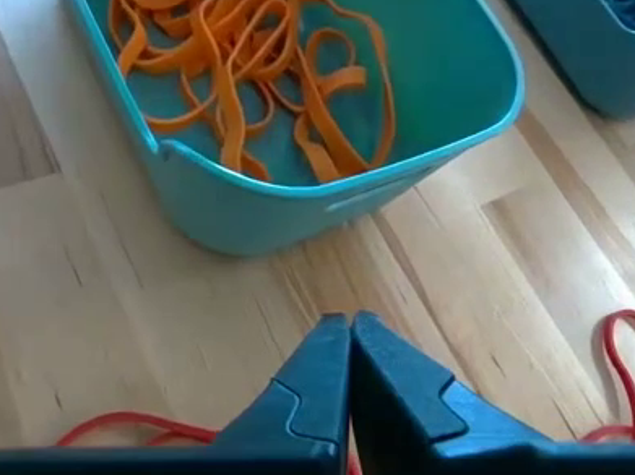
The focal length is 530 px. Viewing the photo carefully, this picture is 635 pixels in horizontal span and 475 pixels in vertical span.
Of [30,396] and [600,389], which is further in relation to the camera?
[600,389]

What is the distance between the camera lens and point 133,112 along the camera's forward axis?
0.13m

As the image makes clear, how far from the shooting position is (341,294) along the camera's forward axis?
0.557 ft

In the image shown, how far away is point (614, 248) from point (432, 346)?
0.10m

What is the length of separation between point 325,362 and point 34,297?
9.7 cm

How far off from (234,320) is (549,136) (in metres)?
0.17

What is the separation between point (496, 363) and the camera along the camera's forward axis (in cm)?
17.8

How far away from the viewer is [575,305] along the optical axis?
0.20m

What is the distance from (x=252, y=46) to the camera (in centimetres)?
18.5

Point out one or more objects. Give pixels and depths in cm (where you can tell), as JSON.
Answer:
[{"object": "grey-blue basket", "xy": [634, 65], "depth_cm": 22.1}, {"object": "red rubber band", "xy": [148, 428]}]

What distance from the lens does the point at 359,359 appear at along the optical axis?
84mm

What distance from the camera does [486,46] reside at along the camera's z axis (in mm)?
154

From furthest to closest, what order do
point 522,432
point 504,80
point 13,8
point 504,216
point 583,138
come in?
point 583,138, point 504,216, point 13,8, point 504,80, point 522,432

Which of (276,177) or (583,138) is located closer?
(276,177)

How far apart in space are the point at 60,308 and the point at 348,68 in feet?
0.38

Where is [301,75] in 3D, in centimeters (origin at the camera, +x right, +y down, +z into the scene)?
(-0.6, -5.7, 18.6)

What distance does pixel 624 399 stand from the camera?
0.19 metres

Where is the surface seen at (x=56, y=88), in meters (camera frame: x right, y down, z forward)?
(-0.083, -0.047, 0.165)
